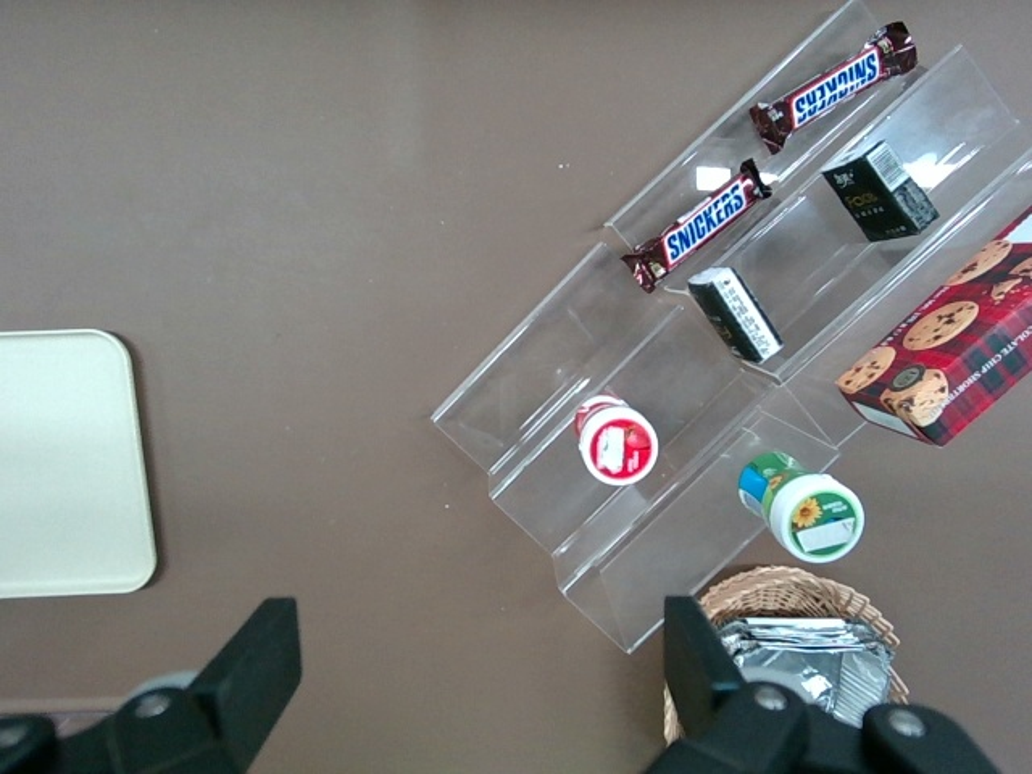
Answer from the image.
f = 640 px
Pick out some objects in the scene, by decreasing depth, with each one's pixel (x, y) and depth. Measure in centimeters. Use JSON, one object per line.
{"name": "wicker basket", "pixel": [766, 590], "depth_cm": 61.9}
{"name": "clear acrylic organizer", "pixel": [616, 553], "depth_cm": 53.9}
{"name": "brown chocolate bar", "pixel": [655, 258], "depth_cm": 50.1}
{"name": "small black box", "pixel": [884, 200], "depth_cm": 43.5}
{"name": "small black box", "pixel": [729, 305], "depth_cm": 41.9}
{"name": "white and red jar", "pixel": [618, 445], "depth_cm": 40.9}
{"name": "white and green jar", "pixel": [813, 516], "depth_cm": 36.7}

